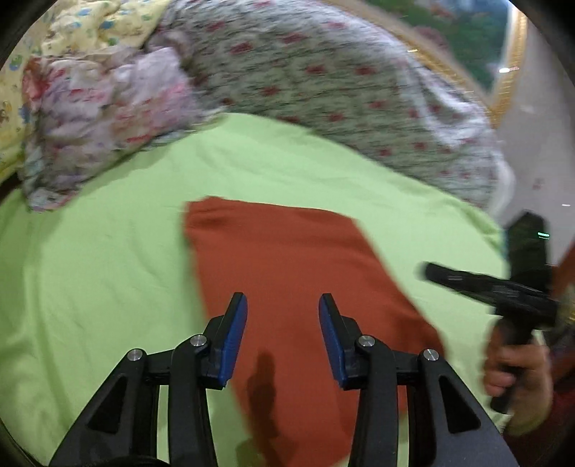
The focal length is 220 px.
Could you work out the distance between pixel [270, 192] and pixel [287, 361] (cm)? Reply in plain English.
roughly 28 cm
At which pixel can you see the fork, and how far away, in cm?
I don't see any fork in this image.
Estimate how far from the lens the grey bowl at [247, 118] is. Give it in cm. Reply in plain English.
I can't answer that: there isn't a grey bowl in the photo.
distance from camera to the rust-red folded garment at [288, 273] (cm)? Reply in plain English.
Depth: 22 cm.
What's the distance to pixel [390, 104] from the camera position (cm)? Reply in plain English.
I'd estimate 43 cm.
